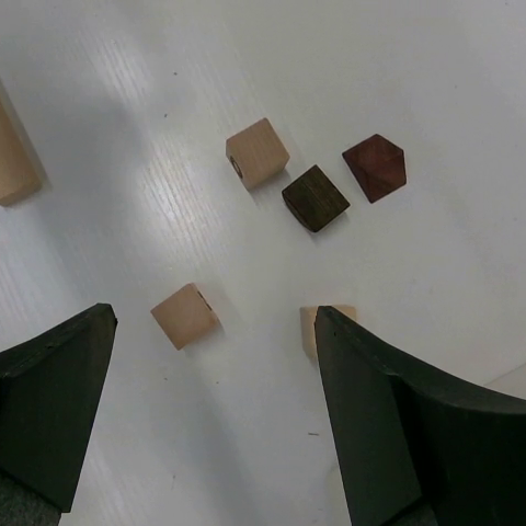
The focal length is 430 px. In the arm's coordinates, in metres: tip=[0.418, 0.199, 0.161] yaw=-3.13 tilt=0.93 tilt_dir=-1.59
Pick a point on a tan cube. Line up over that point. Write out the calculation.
Tan cube: at (184, 313)
Going straight down, the gripper lands at: (215, 300)
Error right in the picture ~ -0.019 m
Error up in the picture ~ -0.007 m
Picture right, in the arm's axes = (cos(yaw), sin(yaw)) = (cos(-3.13), sin(-3.13)) = (-1.000, -0.012)
Picture up, in the arm's axes = (-sin(yaw), cos(yaw)) = (0.012, -1.000)
Move = error right * picture right + error up * picture up = -0.019 * (-1.000, -0.012) + (-0.007) * (0.012, -1.000) = (0.019, 0.007) m
Goal = tip + move = (0.418, 0.199) + (0.019, 0.007) = (0.437, 0.206) m
Distance to move = sqrt(0.019**2 + 0.007**2) = 0.02025 m
Already lined up (within 0.02 m)? 0.02025 >= 0.02, so no
